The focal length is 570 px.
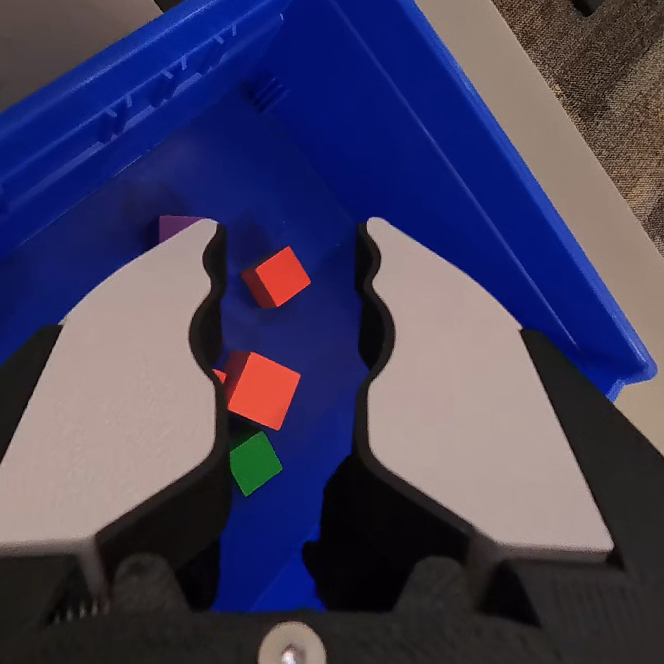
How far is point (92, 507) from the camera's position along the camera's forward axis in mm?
67

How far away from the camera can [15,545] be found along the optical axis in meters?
0.063

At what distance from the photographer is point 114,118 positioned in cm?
16.8

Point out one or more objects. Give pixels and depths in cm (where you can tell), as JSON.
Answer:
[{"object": "purple cube", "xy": [178, 226]}, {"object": "green cube", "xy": [253, 463], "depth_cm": 24.4}, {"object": "red cube", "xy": [276, 277], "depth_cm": 24.8}]

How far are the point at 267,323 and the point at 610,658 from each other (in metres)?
0.220

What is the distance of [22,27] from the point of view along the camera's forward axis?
0.215 m

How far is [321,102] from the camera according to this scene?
9.56 inches

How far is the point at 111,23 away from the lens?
23.3 centimetres

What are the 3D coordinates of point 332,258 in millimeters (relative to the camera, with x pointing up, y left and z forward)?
(40, 1, 286)

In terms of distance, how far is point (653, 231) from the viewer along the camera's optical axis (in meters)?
1.588

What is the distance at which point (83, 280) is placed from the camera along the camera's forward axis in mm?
228

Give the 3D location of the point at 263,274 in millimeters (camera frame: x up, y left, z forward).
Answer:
(28, 31, 245)
